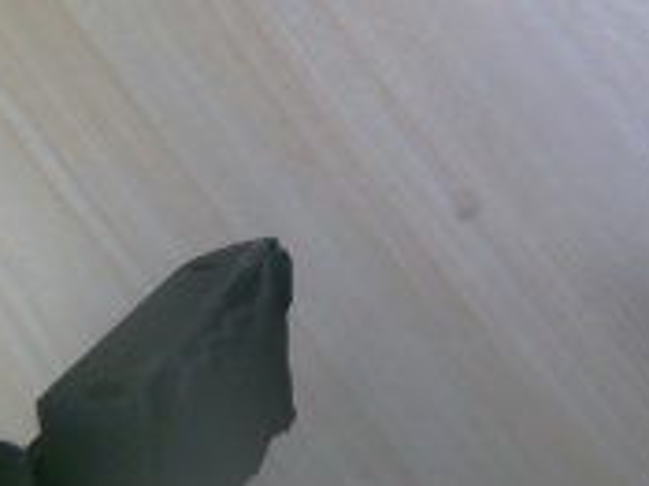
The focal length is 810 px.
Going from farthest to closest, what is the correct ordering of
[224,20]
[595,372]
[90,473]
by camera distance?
[224,20], [595,372], [90,473]

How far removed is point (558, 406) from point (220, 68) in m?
0.104

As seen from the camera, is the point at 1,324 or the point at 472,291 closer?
the point at 472,291

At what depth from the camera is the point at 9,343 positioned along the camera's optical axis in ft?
0.655

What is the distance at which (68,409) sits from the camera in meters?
0.071

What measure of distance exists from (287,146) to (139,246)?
40mm

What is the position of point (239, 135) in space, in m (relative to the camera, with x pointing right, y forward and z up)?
(-0.017, 0.185, 0.024)

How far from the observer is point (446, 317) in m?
0.168

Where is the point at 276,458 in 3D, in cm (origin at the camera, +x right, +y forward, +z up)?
(-0.9, 17.8, -4.6)

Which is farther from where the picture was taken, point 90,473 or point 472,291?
point 472,291

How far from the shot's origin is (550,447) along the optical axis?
0.159 m

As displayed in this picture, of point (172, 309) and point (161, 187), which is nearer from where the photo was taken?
point (172, 309)

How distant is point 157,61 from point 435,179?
0.070 m

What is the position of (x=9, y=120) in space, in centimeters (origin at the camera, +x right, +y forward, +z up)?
(-6.9, 20.3, 2.8)

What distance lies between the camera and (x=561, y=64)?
0.534ft

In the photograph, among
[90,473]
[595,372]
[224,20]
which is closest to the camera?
[90,473]

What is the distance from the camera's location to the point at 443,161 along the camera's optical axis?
0.170 m

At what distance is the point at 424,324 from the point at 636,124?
61mm

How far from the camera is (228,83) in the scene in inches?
7.37

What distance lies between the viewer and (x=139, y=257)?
7.53 inches

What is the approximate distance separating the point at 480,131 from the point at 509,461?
0.069 metres

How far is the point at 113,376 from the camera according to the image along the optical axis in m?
0.074

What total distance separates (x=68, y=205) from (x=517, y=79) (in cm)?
10.4
